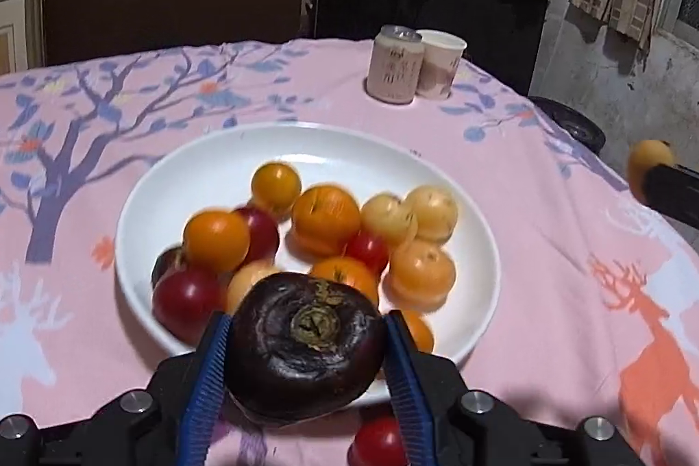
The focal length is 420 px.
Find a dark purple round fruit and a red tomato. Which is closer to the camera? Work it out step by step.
Dark purple round fruit: at (303, 354), depth ~ 10.3 cm
Red tomato: at (377, 445), depth ~ 17.7 cm
Comparison: 10.3 < 17.7
Closer: dark purple round fruit
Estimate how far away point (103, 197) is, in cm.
32.2
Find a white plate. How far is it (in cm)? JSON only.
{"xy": [475, 213], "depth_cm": 30.2}
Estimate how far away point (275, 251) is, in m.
0.265
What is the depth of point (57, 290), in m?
0.248
